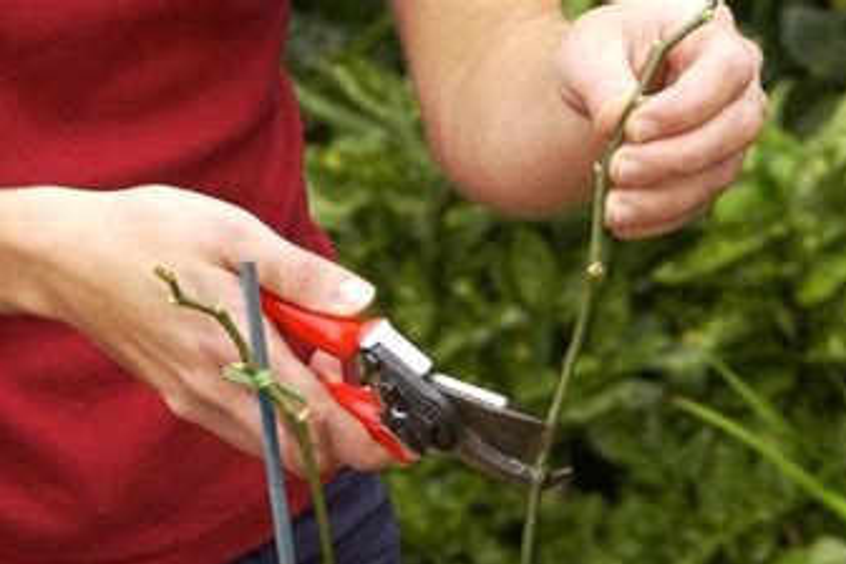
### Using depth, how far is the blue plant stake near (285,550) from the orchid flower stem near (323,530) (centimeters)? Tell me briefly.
They're about 3 cm apart.

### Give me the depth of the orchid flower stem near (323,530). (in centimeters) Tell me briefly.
Its depth is about 143 cm.

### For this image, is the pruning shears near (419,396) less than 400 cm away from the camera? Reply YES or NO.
YES

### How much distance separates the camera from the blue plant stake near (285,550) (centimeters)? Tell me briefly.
I'd say 146 cm.

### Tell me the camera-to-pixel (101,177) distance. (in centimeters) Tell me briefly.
About 171 cm from the camera.

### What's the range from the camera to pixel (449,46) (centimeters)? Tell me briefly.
Roughly 188 cm.

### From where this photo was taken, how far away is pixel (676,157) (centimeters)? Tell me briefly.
About 159 cm.

